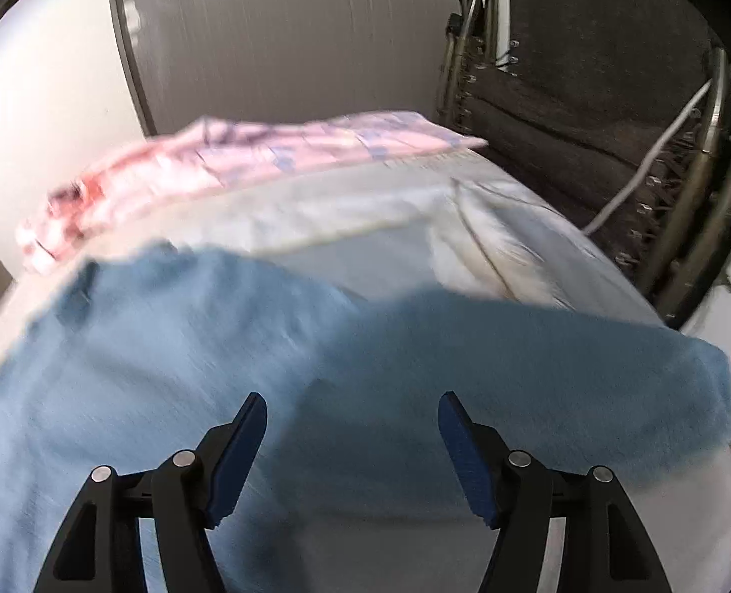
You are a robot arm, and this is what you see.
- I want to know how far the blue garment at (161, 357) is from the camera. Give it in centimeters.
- around 16.9 cm
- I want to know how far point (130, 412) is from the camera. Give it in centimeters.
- around 13.8 cm
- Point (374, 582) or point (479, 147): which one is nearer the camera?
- point (374, 582)
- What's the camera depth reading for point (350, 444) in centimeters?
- around 13.2 cm
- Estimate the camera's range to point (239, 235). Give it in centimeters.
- around 28.3 cm
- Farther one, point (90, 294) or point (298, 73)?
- point (298, 73)
